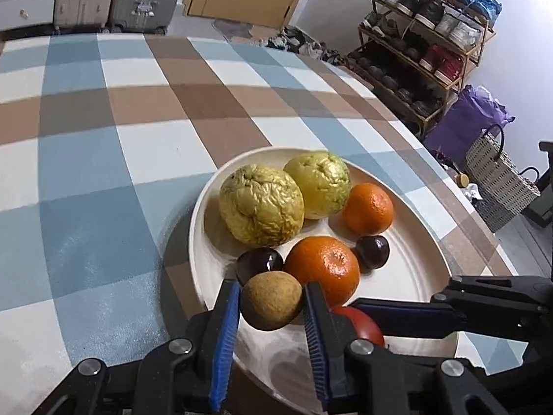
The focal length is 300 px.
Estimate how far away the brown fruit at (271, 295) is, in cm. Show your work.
True size ~ 2.4 cm
Endpoints: (271, 271), (271, 331)
Size in the image = 331 - 271 = 60 px
Depth = focal length * true size / size in the image = 300 * 2.4 / 60 = 12.0 cm
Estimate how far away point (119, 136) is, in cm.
20.6
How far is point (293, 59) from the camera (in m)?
0.464
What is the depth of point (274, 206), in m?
0.156
